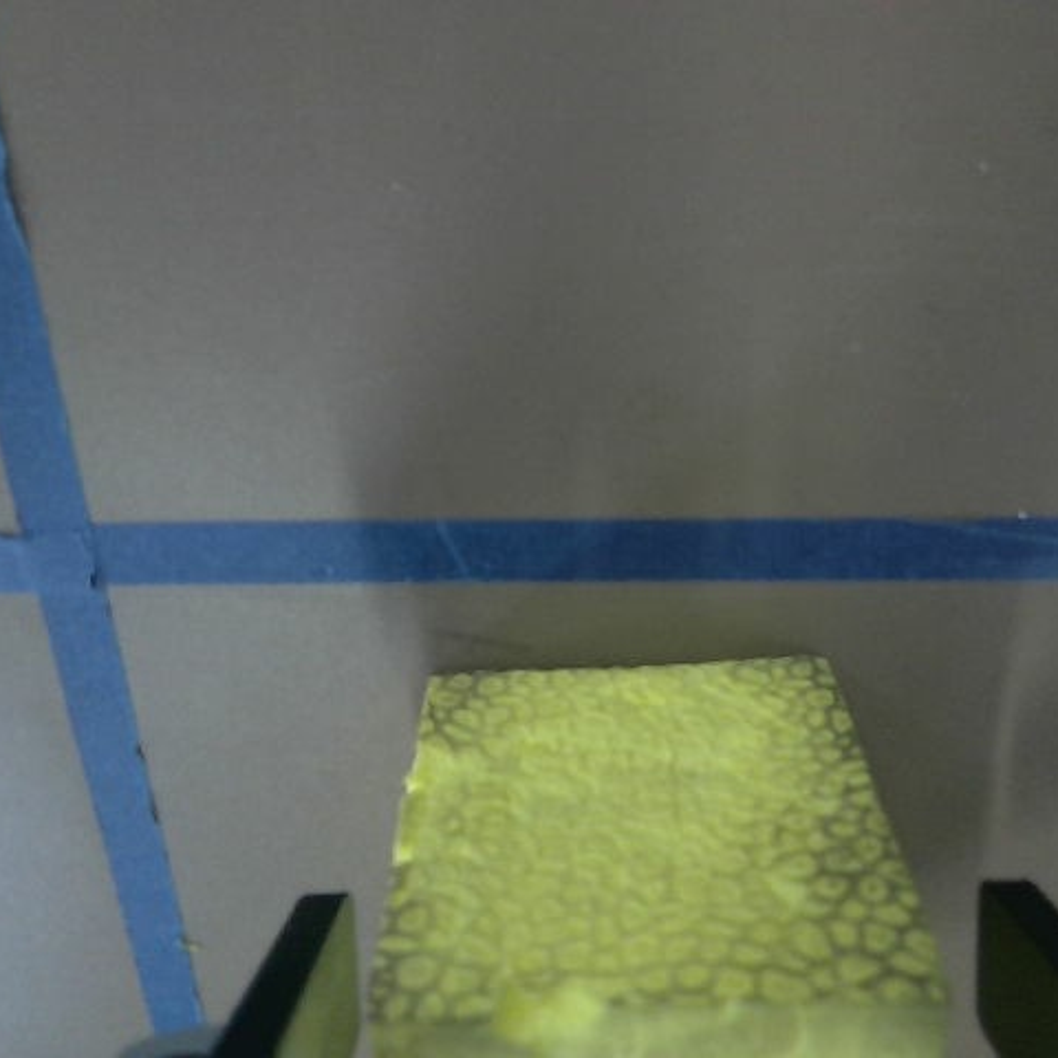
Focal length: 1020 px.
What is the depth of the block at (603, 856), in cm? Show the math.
Real size ≈ 5.9 cm
Edges: (393, 856), (902, 856)
Size in pixels = 902 - 393 = 509 px
Depth = focal length × real size / size in pixels = 1020 × 5.9 / 509 = 11.8 cm
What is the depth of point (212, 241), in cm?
12.7
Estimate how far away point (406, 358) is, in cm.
13.3
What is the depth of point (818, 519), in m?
0.14
